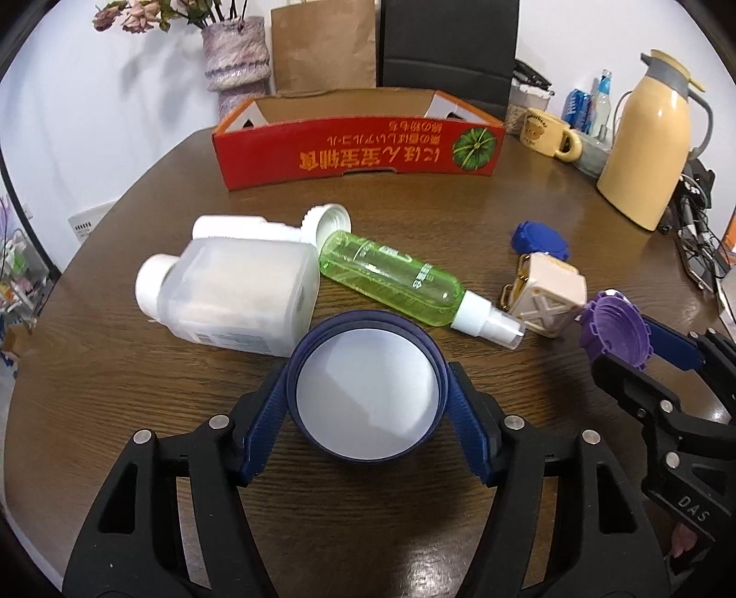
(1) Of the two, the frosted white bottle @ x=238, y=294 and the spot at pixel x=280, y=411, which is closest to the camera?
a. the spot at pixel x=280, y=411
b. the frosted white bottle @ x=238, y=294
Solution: a
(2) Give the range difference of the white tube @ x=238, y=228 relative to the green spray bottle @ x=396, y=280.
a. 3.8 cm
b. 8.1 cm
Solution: a
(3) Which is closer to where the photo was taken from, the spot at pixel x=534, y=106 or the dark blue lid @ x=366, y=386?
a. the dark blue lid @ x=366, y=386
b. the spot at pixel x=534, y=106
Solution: a
